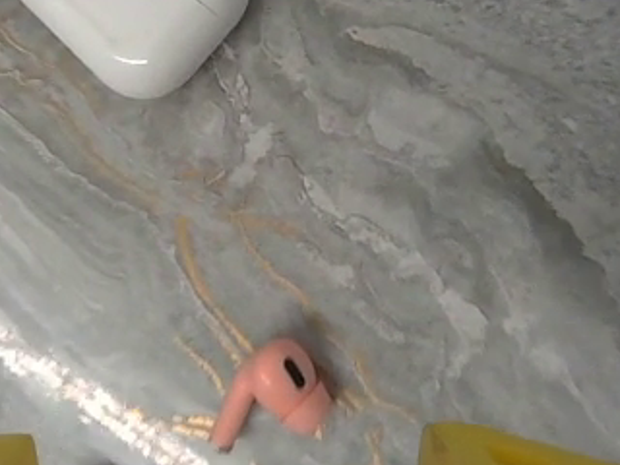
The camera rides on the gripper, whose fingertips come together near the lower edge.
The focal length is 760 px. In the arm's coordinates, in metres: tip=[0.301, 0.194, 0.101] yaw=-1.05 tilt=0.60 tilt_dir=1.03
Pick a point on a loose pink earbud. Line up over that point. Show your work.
Loose pink earbud: pixel (276, 390)
Spot straight below the gripper: (343, 355)
Gap right in the picture ≈ -0.012 m
Gap up in the picture ≈ -0.006 m
Picture right, in the arm's axes = (cos(yaw), sin(yaw)) = (cos(-1.05), sin(-1.05)) = (0.498, -0.867)
Picture up, in the arm's axes = (-sin(yaw), cos(yaw)) = (0.867, 0.498)
Move = gap right × picture right + gap up × picture up = -0.012 × (0.498, -0.867) + (-0.006) × (0.867, 0.498) = (-0.011, 0.007) m
New position = tip + move = (0.301, 0.194) + (-0.011, 0.007) = (0.290, 0.201) m
Length of the move = √((-0.011)² + 0.007²) = 0.013 m
Lined up before the move (within 0.02 m)? 0.013 < 0.02, so yes
